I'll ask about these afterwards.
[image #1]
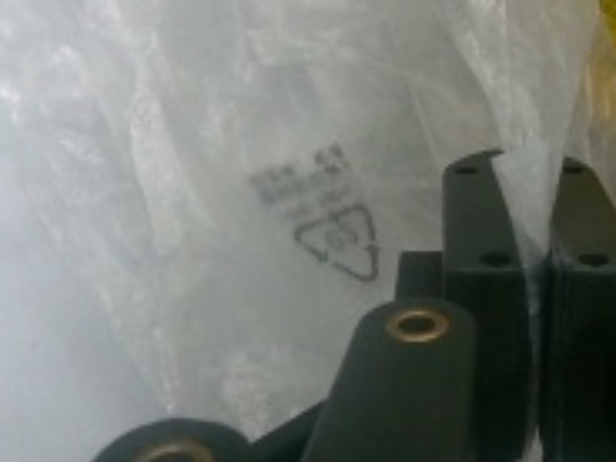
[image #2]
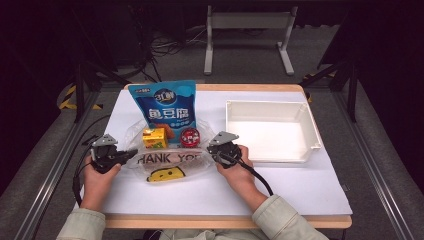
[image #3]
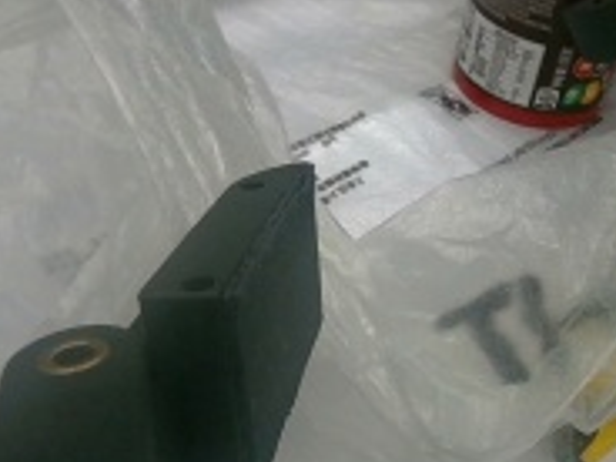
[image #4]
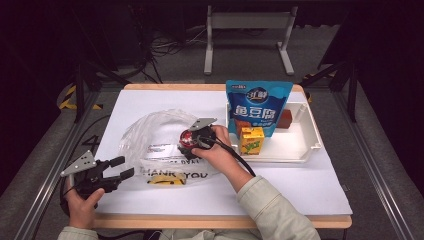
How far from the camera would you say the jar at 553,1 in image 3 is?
9.3 in.
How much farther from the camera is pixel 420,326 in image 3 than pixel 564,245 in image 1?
2.4 in.
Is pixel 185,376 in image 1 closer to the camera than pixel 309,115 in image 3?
Yes.
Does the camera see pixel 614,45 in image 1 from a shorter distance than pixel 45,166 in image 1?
Yes.
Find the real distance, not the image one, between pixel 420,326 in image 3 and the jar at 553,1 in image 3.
5.8 in.
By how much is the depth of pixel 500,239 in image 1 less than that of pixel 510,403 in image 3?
2.1 in.
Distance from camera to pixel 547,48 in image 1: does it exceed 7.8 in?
No.
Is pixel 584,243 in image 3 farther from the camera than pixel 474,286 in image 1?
Yes.
